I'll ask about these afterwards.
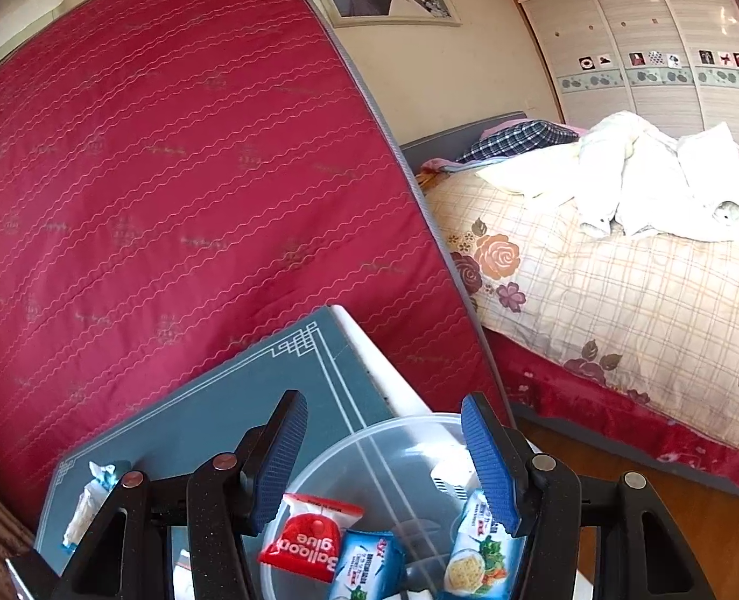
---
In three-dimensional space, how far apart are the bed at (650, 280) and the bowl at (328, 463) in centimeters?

73.5 cm

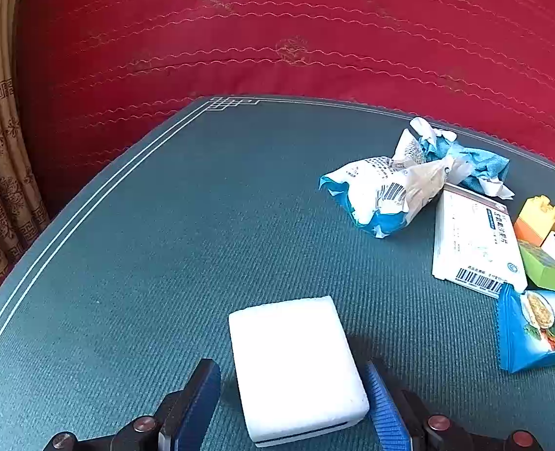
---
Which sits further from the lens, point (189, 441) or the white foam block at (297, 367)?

the white foam block at (297, 367)

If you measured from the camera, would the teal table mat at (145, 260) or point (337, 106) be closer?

the teal table mat at (145, 260)

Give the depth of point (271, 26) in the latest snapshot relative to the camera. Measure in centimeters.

48.7 cm

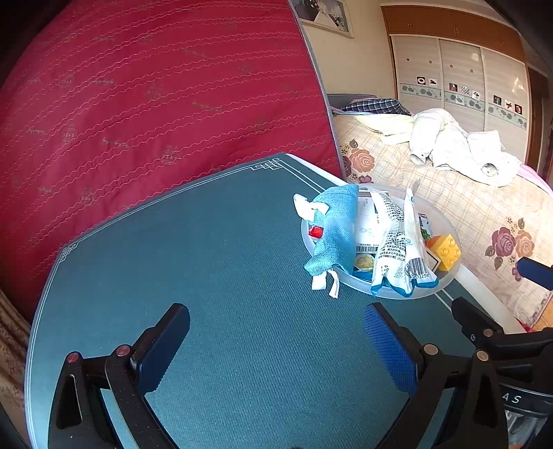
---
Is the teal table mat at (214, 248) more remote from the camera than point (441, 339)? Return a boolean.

true

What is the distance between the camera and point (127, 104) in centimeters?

42.7 cm

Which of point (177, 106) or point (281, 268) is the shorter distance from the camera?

point (281, 268)

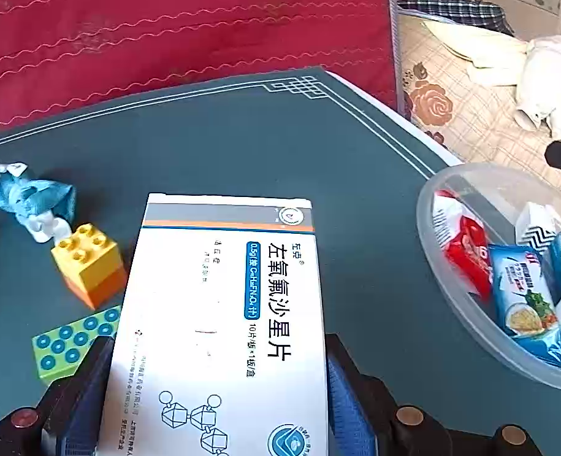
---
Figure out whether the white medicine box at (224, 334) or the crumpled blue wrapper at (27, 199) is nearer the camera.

the white medicine box

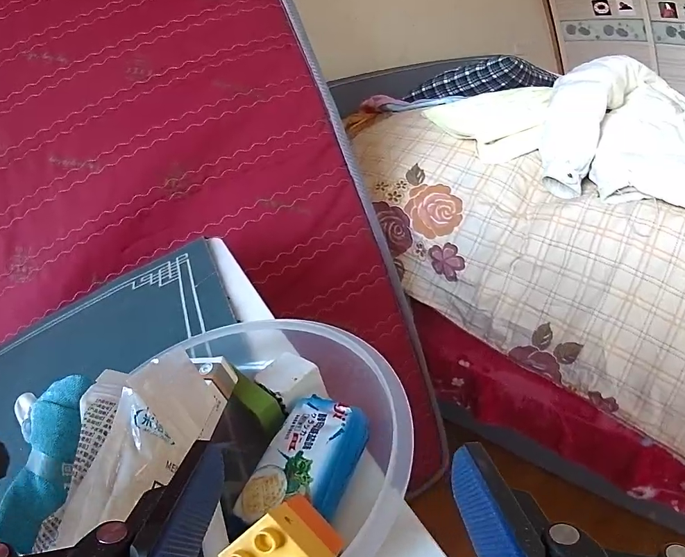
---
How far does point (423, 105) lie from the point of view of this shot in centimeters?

106.9 cm

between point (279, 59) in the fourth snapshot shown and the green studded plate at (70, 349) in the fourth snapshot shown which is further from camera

point (279, 59) in the fourth snapshot shown

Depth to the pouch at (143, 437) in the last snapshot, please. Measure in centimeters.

14.8 cm

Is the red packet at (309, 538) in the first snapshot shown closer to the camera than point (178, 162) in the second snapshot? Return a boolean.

true

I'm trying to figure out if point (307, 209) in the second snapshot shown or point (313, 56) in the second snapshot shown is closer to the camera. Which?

point (307, 209) in the second snapshot shown

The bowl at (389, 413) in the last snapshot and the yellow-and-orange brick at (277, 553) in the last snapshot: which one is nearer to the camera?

the yellow-and-orange brick

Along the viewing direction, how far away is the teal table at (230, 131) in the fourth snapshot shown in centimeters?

38.7 cm

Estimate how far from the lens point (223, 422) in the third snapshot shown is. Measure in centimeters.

13.7 cm

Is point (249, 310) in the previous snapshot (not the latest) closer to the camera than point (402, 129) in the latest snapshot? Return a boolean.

true

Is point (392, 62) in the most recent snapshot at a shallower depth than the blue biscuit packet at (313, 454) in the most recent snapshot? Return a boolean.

false

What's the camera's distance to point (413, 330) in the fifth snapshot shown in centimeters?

85.7 cm

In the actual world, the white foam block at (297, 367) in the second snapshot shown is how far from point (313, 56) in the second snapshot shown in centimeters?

56.6 cm

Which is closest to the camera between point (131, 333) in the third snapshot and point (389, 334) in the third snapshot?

point (389, 334) in the third snapshot

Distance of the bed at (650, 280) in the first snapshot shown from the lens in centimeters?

53.5 cm

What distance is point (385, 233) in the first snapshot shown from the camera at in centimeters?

70.9 cm

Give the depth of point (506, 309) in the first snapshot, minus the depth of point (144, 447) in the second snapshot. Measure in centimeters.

75.5 cm

